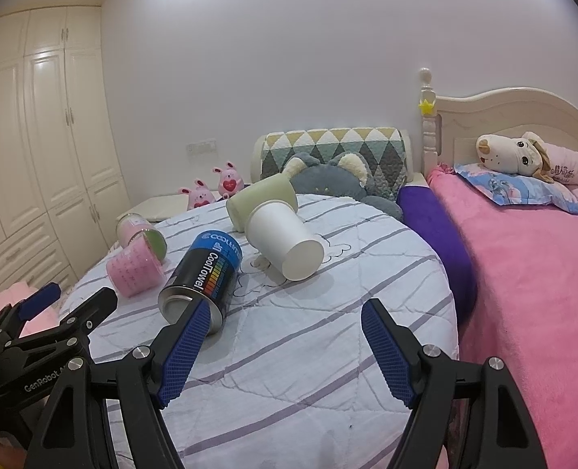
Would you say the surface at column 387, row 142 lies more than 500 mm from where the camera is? Yes.
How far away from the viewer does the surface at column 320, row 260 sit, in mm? 278 mm.
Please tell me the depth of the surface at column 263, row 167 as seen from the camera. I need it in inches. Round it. 46 in.
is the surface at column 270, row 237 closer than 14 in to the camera Yes.
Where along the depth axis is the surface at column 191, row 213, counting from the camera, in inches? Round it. 21 in.
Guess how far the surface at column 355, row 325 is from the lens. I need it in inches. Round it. 8 in.
